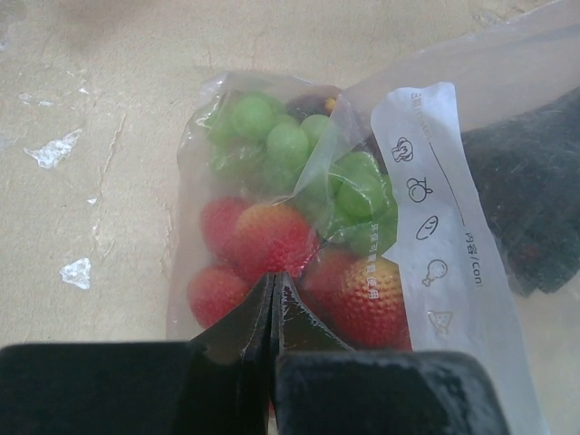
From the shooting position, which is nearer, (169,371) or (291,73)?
(169,371)

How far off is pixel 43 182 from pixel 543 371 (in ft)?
1.187

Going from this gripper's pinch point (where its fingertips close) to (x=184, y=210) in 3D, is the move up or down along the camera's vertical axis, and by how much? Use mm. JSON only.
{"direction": "up", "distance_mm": 31}

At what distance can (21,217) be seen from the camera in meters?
0.194

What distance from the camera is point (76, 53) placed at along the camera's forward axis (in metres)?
0.202

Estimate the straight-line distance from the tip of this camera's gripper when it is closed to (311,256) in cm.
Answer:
2.1

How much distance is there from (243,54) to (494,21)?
193mm

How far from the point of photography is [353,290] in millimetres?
139

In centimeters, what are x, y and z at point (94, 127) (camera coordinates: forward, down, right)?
(20.3, -5.4, -11.6)

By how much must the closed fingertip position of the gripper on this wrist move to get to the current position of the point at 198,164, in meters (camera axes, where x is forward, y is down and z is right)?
(0.065, -0.059, -0.050)

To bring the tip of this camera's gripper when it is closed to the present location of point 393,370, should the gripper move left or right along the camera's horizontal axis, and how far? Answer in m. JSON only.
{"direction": "right", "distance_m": 0.017}

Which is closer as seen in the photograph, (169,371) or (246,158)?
(169,371)

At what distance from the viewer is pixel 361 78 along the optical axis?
23.8 cm

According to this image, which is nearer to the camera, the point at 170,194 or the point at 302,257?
the point at 302,257

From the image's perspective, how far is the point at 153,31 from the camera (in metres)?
0.211

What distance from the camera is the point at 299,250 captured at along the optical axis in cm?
15.8

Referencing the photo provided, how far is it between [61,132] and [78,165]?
21 mm

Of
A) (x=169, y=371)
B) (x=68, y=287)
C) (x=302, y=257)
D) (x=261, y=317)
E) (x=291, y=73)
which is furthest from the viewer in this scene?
(x=291, y=73)

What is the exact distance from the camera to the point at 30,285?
194mm

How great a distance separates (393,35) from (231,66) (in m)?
0.116

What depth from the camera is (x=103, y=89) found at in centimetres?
20.4

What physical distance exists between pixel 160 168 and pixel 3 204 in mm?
86

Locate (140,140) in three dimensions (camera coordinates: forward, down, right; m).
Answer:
(0.208, -0.048, -0.092)

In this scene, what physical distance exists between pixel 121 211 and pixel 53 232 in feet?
0.124

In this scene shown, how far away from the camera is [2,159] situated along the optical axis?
0.632 feet

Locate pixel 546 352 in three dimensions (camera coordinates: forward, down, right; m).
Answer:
(0.264, 0.100, 0.191)

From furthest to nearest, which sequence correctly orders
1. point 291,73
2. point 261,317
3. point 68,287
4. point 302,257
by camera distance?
point 291,73 > point 68,287 > point 302,257 > point 261,317
